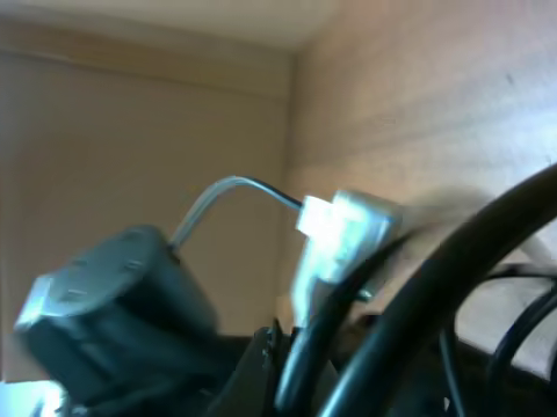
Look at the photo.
Is distance camera to point (386,209) smaller than 3 inches?
(a) No
(b) Yes
a
Which is nearer in depth, point (117,321) or point (81,181)?
(a) point (117,321)
(b) point (81,181)
a
Given point (72,213) and point (89,372), return the one closer to the camera.
(a) point (89,372)
(b) point (72,213)
a
So how far away from us is point (145,232) in this picture?
(a) 11.6 inches
(b) 2.5 inches
(c) 4.2 inches
(d) 7.0 inches
d
How far apart, point to point, are point (357,199) and point (117,321)?
(a) 28.7 inches
(b) 15.2 inches
(c) 8.1 inches
(d) 4.3 inches
d
What's the distance from my viewpoint to point (357,199)?
(a) 2.7 inches
(b) 6.0 inches
b
